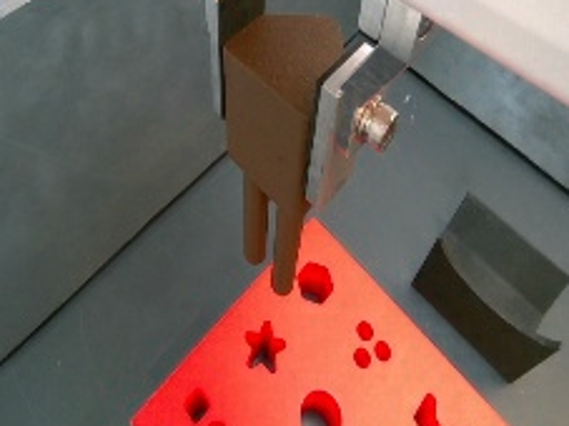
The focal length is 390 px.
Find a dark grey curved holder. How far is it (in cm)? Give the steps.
Pixel: (512, 284)
Edges: (456, 328), (534, 250)
Size in the image = sqrt((534 - 456)^2 + (328 - 250)^2) = 110 px
Physical size: about 11.1 cm
Distance = focal length * physical size / size in the image = 390 * 11.1 / 110 = 39.4 cm
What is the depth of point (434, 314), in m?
0.43
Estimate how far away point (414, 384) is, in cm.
34.2
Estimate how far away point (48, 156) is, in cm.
39.4
